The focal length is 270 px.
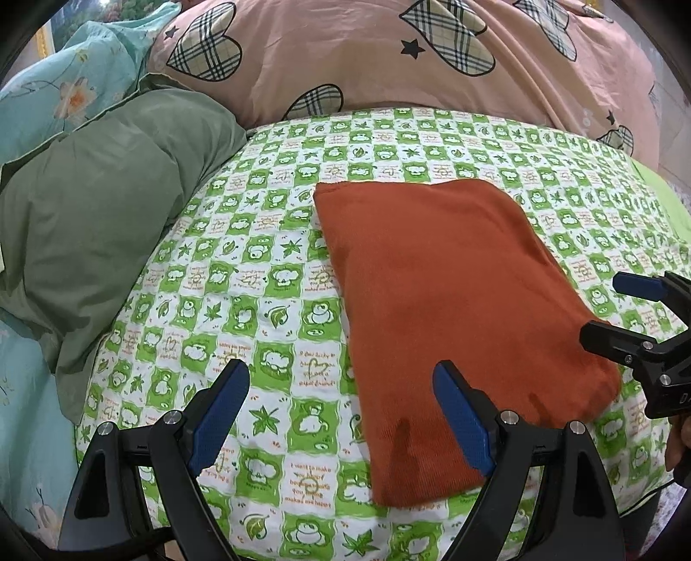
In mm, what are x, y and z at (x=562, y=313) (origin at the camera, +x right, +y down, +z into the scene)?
(184, 20, 164)

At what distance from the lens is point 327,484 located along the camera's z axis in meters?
0.151

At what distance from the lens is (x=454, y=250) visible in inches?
8.51

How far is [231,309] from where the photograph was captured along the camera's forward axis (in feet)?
0.835

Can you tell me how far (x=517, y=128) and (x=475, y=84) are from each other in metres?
0.125

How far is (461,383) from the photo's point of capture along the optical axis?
0.091 metres

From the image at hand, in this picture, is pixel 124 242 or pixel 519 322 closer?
pixel 519 322

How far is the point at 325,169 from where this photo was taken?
0.364 meters

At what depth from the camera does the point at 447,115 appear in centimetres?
40.6

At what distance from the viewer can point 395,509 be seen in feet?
0.434

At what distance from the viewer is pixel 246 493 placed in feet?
0.486

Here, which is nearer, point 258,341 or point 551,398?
point 551,398

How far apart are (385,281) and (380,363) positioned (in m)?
0.063

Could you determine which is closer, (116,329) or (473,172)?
(116,329)

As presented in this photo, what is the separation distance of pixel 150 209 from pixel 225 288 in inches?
7.69

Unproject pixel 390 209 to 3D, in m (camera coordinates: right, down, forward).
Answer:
(0.049, -0.080, 0.252)

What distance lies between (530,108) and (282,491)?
2.402 feet
